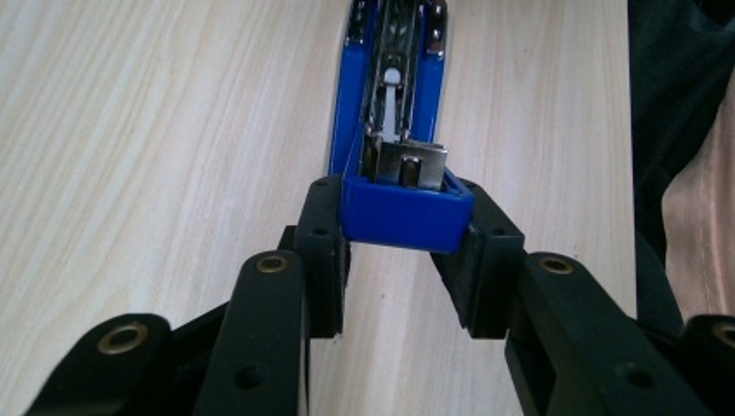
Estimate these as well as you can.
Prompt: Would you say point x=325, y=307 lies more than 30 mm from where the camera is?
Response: yes

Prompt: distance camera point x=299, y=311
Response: 61 mm

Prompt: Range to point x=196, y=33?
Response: 219 mm

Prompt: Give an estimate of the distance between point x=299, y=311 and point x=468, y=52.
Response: 205 mm

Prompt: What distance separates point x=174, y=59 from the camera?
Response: 213 mm

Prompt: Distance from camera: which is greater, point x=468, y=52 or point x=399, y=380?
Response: point x=468, y=52

